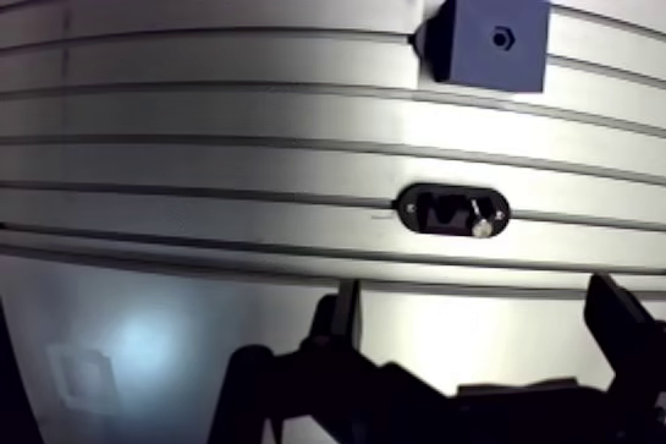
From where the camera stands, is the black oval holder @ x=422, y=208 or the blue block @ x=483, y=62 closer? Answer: blue block
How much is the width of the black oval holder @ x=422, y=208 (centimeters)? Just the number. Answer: 4.6
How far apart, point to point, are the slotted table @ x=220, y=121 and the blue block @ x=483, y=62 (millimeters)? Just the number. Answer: 235
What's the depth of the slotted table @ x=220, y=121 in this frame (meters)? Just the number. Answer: 0.396
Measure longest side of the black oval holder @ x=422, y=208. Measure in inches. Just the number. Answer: 4.3
